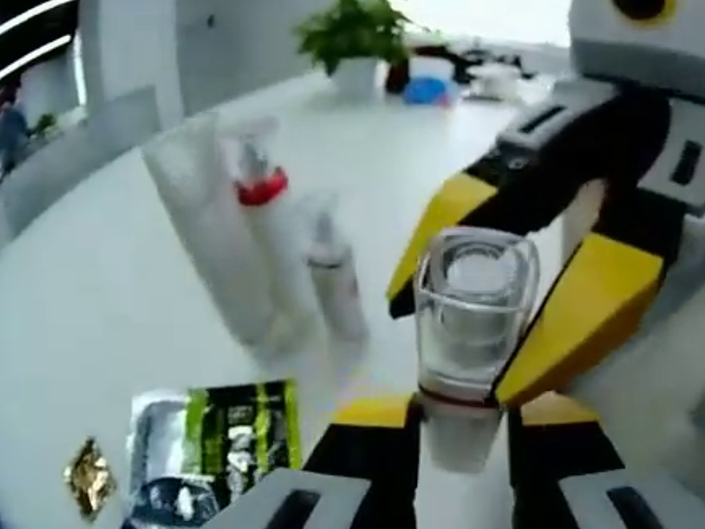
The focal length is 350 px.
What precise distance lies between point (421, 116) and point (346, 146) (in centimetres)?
24.8

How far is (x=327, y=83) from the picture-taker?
121.6 centimetres

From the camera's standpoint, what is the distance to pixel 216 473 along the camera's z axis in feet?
0.640

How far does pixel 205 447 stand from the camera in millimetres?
211

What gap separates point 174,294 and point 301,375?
19.1 cm

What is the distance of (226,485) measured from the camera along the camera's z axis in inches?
7.39

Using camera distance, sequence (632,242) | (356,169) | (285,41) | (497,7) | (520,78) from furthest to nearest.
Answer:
(285,41)
(497,7)
(520,78)
(356,169)
(632,242)

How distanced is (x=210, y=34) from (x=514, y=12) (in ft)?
8.130

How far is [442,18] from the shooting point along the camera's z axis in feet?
5.624

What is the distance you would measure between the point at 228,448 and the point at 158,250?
1.009ft

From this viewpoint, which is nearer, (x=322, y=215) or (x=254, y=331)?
(x=322, y=215)

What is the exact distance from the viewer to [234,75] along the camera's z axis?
2558 mm

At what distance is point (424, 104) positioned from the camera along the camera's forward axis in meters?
0.824

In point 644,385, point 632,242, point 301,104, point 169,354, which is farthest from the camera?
point 301,104

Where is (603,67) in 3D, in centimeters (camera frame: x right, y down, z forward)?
(9.5, -8.1, 9.4)

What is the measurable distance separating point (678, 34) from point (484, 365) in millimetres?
126

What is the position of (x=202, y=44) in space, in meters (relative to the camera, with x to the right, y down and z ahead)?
(-1.527, -1.876, 2.459)

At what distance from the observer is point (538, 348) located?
6.3 cm

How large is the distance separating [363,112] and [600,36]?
78.3 centimetres

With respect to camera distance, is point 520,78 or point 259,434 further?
point 520,78

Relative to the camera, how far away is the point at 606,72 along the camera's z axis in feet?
0.311

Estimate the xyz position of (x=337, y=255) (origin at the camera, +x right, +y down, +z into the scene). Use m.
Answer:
(-0.010, -0.006, 0.221)

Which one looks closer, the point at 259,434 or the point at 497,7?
the point at 259,434
